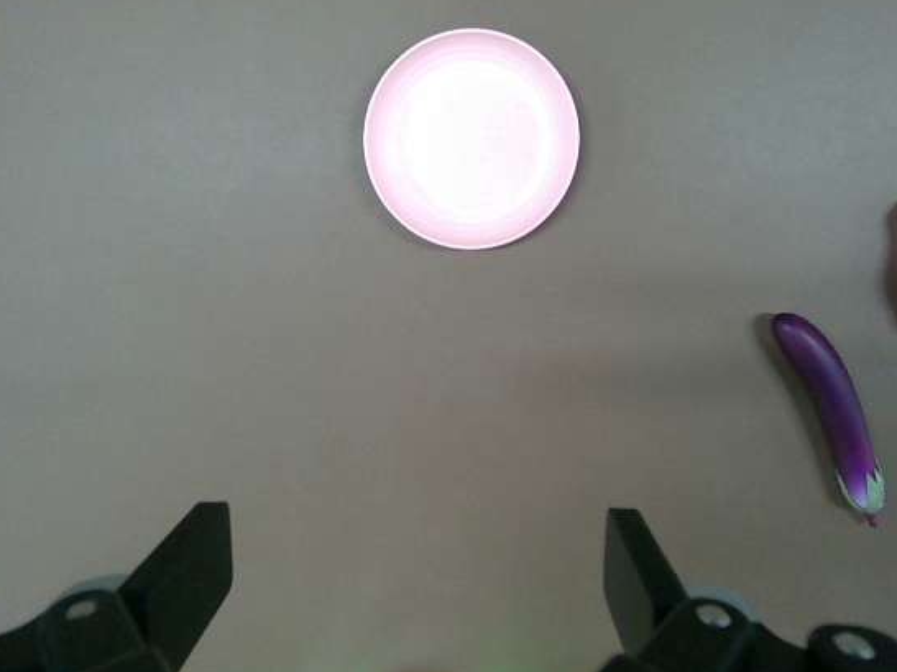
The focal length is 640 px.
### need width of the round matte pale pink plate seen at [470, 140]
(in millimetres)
197 millimetres

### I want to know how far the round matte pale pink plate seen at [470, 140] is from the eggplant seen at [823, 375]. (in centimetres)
40.4 centimetres

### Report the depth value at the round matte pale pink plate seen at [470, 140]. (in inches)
23.6 inches

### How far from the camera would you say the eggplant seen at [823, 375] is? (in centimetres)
60.4 centimetres

